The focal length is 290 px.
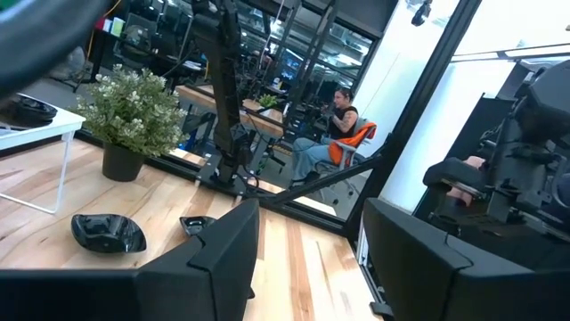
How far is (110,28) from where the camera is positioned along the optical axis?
12.648 ft

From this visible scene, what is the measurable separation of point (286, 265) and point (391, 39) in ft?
14.427

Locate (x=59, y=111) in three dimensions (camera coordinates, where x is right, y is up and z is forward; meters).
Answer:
(-0.300, 0.068, 0.376)

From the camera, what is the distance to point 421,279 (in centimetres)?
6.9

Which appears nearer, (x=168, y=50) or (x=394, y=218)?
(x=394, y=218)

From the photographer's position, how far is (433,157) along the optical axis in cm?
357.3

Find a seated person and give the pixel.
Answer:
[334,120]

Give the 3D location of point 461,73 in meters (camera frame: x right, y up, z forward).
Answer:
(2.145, 1.103, 3.507)

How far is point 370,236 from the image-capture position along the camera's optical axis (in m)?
0.099

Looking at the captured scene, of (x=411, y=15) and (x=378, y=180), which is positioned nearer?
(x=378, y=180)

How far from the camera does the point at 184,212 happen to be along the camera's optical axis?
58.1 cm

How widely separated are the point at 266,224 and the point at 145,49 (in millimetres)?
4096

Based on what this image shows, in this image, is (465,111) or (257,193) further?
(465,111)

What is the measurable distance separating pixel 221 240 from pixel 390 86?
455.7 cm

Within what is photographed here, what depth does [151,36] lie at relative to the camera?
12.751 feet

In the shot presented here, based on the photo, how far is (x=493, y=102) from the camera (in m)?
2.559

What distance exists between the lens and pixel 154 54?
3.860 m

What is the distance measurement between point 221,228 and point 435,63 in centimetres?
72.9
